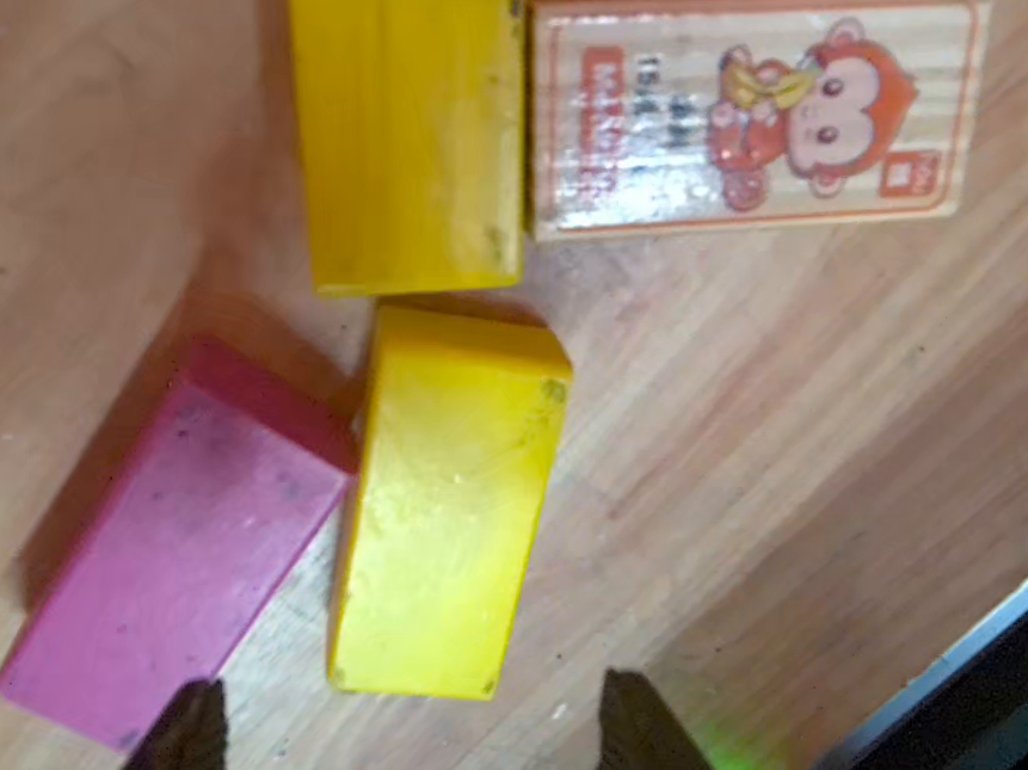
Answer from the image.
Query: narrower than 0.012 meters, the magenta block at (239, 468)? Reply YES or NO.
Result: NO.
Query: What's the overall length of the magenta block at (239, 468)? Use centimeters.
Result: 6.2 centimeters.
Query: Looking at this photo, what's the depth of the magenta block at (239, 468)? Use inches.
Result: 4.6 inches.
